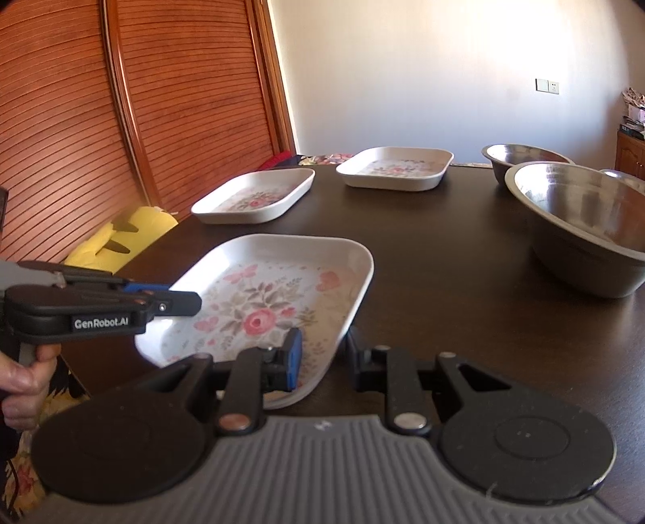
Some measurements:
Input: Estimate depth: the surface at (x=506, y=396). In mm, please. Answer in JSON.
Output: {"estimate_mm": 59}
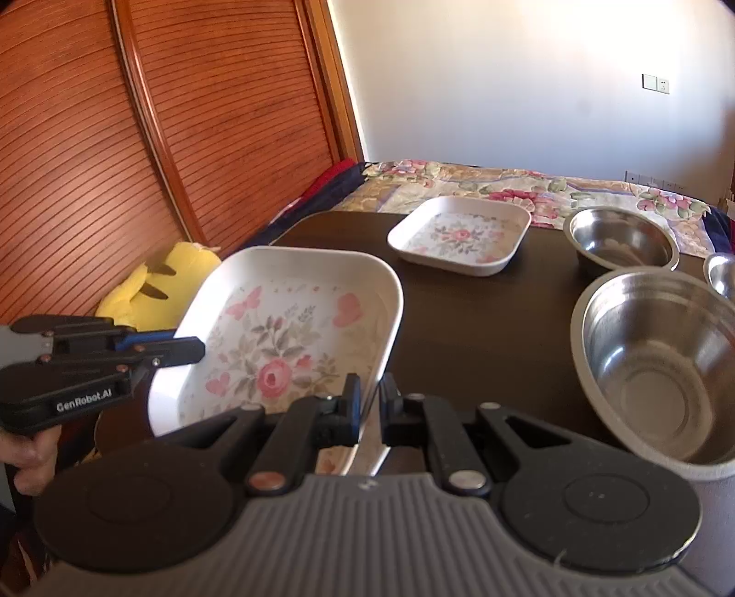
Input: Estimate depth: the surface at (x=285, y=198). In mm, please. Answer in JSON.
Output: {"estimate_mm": 1093}
